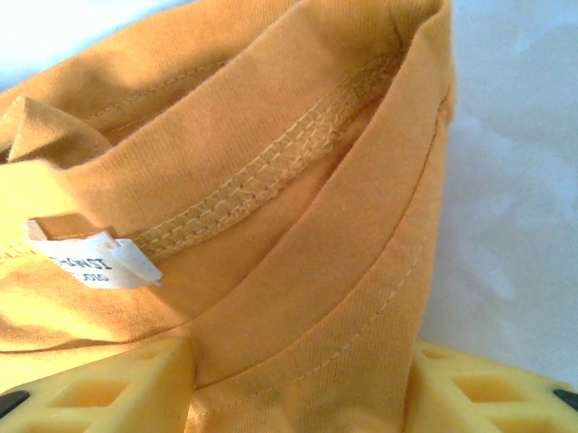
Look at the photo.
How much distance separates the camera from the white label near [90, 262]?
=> The depth is 8.0 centimeters.
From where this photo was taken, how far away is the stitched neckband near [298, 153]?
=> Approximately 7.8 centimeters.
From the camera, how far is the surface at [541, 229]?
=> Its depth is about 8.4 centimeters.
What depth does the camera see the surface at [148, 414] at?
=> Close to 6.4 centimeters.
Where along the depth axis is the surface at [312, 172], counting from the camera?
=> The depth is 8.0 centimeters.
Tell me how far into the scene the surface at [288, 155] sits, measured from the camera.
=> 7.8 centimeters from the camera.
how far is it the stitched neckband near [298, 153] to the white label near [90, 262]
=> Roughly 5.3 centimeters.
